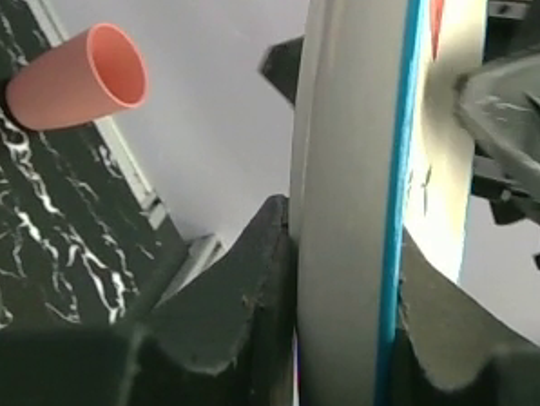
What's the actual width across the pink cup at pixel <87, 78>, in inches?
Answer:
About 3in
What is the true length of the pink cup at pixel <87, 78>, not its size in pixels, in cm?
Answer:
About 12cm
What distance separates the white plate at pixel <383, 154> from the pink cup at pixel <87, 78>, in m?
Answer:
About 0.54m
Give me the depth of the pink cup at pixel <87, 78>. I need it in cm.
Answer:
About 58cm
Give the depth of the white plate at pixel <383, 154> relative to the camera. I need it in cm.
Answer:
About 9cm
